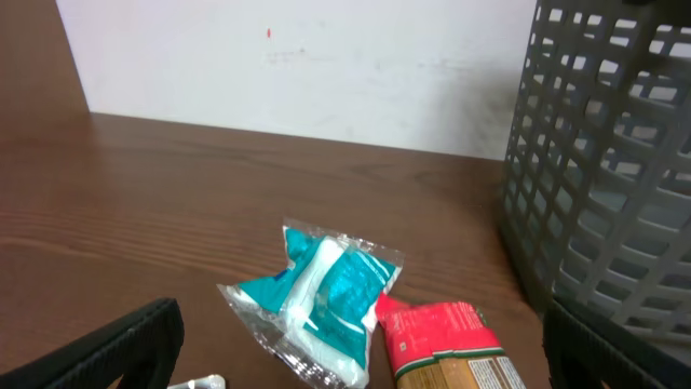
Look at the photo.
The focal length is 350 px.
### What is the camera-relative position of the blue-and-white pack, in inches, with the axes x right, y down, z forward?
(-1.1, 2.9, 9.0)

